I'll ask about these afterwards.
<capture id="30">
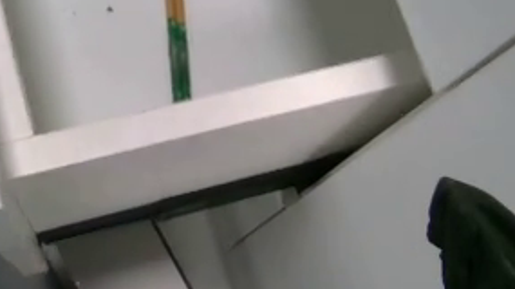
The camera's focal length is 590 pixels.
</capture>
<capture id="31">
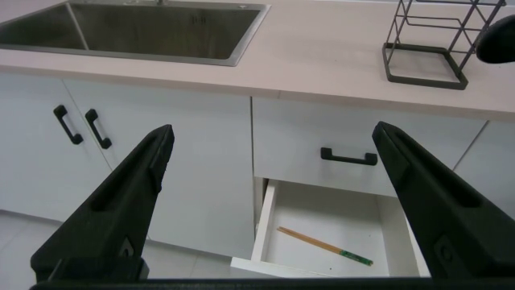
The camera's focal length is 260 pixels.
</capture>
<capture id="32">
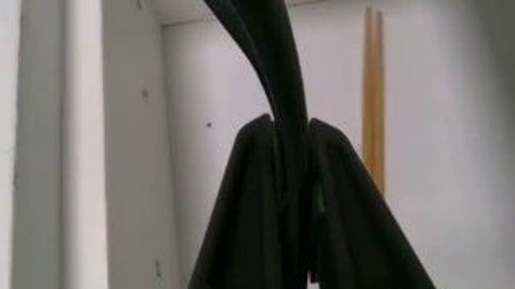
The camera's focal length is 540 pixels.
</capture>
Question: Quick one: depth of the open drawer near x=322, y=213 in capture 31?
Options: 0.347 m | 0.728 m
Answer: 0.728 m

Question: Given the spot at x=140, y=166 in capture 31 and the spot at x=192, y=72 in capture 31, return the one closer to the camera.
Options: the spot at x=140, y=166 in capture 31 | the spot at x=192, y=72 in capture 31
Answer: the spot at x=140, y=166 in capture 31

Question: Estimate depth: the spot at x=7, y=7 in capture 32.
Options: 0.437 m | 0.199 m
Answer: 0.199 m

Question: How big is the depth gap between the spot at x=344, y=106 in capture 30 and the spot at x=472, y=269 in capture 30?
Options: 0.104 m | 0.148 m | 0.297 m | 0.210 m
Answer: 0.210 m

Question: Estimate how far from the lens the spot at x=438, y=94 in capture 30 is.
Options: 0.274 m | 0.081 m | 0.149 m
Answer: 0.274 m

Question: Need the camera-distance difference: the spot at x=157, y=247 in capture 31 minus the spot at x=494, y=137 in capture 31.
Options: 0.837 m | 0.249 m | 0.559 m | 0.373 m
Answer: 0.559 m

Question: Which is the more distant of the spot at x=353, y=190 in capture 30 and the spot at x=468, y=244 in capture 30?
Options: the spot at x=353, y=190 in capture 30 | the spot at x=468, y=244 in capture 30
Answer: the spot at x=353, y=190 in capture 30

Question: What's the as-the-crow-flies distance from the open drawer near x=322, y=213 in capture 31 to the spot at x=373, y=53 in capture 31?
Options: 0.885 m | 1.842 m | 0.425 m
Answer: 0.425 m

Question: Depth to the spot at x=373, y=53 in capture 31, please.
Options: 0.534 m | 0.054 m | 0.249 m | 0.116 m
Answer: 0.534 m

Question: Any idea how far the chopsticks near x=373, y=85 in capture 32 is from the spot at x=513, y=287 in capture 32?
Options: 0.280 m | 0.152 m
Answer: 0.152 m

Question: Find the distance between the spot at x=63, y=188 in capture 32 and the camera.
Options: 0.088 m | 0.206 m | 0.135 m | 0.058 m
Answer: 0.206 m

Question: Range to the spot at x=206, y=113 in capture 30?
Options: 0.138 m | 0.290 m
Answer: 0.290 m

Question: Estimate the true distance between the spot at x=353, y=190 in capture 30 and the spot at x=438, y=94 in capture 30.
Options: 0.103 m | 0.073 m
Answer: 0.103 m

